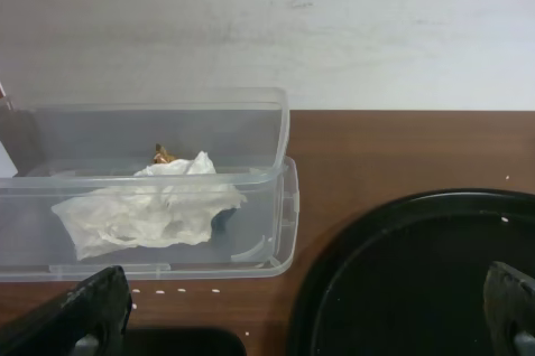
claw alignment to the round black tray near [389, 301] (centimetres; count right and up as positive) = (6, -16)
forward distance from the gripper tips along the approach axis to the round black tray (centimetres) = 13
